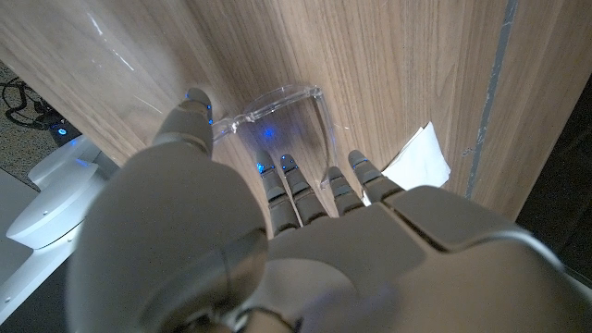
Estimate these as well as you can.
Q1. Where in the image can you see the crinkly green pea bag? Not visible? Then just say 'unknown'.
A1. unknown

